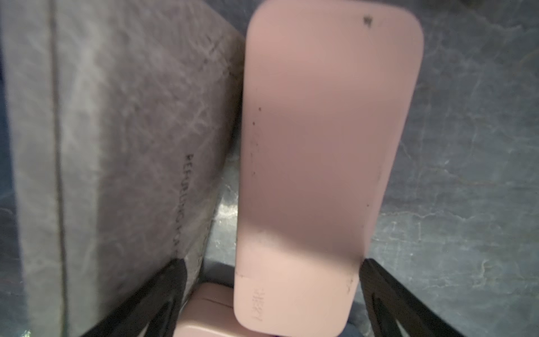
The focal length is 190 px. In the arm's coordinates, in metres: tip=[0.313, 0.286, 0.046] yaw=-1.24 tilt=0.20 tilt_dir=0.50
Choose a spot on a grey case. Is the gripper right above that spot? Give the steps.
Grey case: pixel (124, 74)
Where the gripper would land: (271, 266)
Error right in the image ≈ -0.035 m
Error up in the image ≈ 0.082 m
Image right, in the arm's axes = (cos(yaw), sin(yaw)) = (cos(-1.24), sin(-1.24)) = (0.325, -0.946)
Image up, in the arm's axes = (-sin(yaw), cos(yaw)) = (0.946, 0.325)
Move = error right × image right + error up × image up = -0.035 × (0.325, -0.946) + 0.082 × (0.946, 0.325) = (0.066, 0.060) m
New position = tip + move = (0.313, 0.286) + (0.066, 0.060) = (0.379, 0.346) m
Length of the move = √(0.066² + 0.060²) = 0.089 m
Lined up (within 0.02 m)? 0.089 ≥ 0.02, so no
